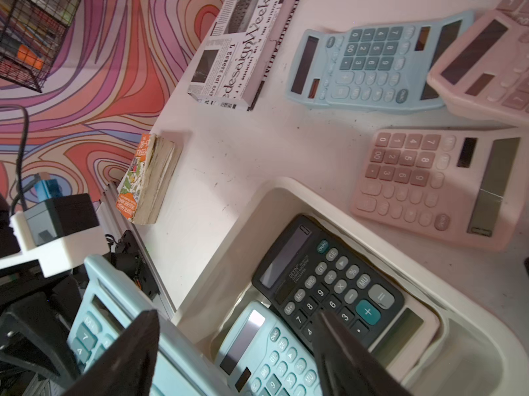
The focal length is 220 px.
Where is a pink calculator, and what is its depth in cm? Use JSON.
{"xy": [443, 183], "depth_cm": 24.9}
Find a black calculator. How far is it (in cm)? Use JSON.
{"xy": [311, 274], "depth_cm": 28.3}
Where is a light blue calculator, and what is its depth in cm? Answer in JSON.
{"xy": [362, 69], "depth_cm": 32.0}
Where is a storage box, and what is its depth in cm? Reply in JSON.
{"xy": [234, 54], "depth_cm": 46.8}
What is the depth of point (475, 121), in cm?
25.5
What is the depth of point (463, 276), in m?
0.244
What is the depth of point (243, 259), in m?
0.276
